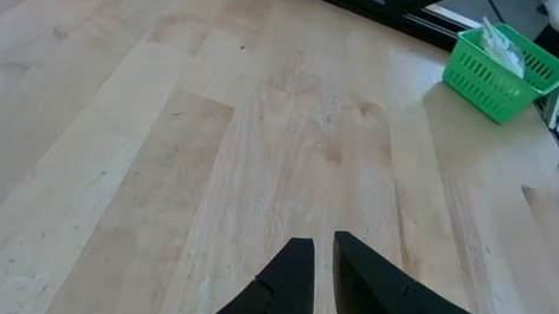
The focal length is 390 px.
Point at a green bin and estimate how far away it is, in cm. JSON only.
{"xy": [501, 92], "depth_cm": 42.1}
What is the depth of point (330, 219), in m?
0.264
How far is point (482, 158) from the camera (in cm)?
37.9
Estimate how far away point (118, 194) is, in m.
0.224
